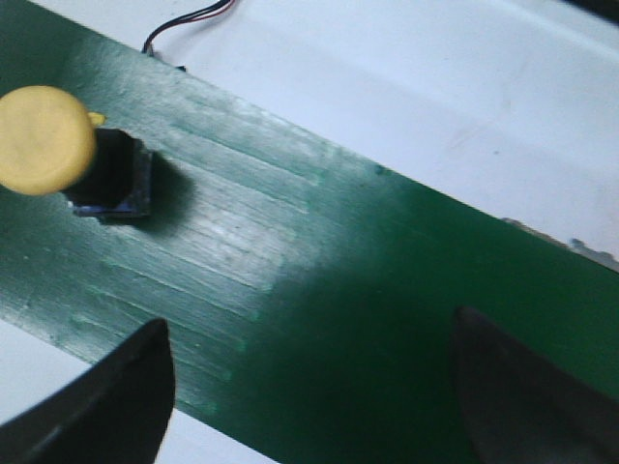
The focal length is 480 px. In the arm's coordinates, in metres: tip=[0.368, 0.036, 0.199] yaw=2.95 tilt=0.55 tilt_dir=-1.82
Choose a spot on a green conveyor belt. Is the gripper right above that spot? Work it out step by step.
Green conveyor belt: pixel (308, 273)
Spot straight below the gripper: (308, 333)
Error right in the picture ≈ 0.001 m
Error up in the picture ≈ 0.028 m
Picture right, in the arm's axes = (cos(yaw), sin(yaw)) = (cos(2.95), sin(2.95)) = (-0.982, 0.190)
Picture up, in the arm's axes = (-sin(yaw), cos(yaw)) = (-0.190, -0.982)
Move = error right × picture right + error up × picture up = 0.001 × (-0.982, 0.190) + 0.028 × (-0.190, -0.982) = (-0.006, -0.027) m
New position = tip + move = (0.368, 0.036) + (-0.006, -0.027) = (0.362, 0.009) m
Distance to move = √((-0.006)² + (-0.027)²) = 0.028 m
Lined up (within 0.02 m)? 0.028 ≥ 0.02, so no
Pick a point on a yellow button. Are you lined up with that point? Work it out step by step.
Yellow button: pixel (48, 145)
Spot straight below the gripper: (308, 333)
Error right in the picture ≈ -0.084 m
Error up in the picture ≈ 0.063 m
Picture right, in the arm's axes = (cos(yaw), sin(yaw)) = (cos(2.95), sin(2.95)) = (-0.982, 0.190)
Picture up, in the arm's axes = (-sin(yaw), cos(yaw)) = (-0.190, -0.982)
Move = error right × picture right + error up × picture up = -0.084 × (-0.982, 0.190) + 0.063 × (-0.190, -0.982) = (0.071, -0.078) m
New position = tip + move = (0.368, 0.036) + (0.071, -0.078) = (0.439, -0.042) m
Distance to move = √(0.071² + (-0.078)²) = 0.105 m
Lined up (within 0.02 m)? 0.105 ≥ 0.02, so no
